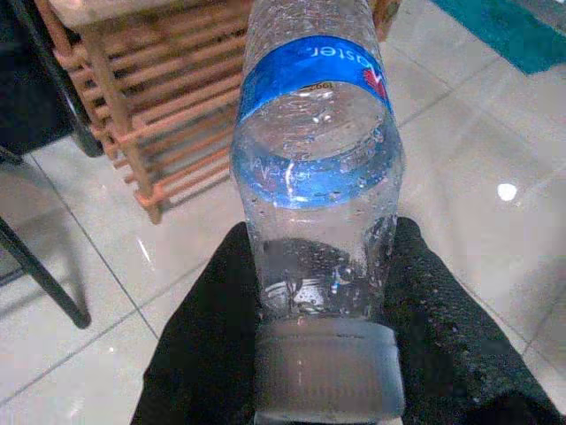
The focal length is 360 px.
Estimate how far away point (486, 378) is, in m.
0.053
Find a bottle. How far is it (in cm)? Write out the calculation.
Position in the image: (317, 167)
Opposite edges: (244, 212), (396, 211)
Size in pixels = √((396 − 244)² + (212 − 211)²) = 152 px
Physical size ≈ 3.3 cm
Distance from the camera = focal length × physical size ÷ size in pixels = 360 × 3.3 ÷ 152 = 7.8 cm
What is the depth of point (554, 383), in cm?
69.7
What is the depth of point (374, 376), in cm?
6.2
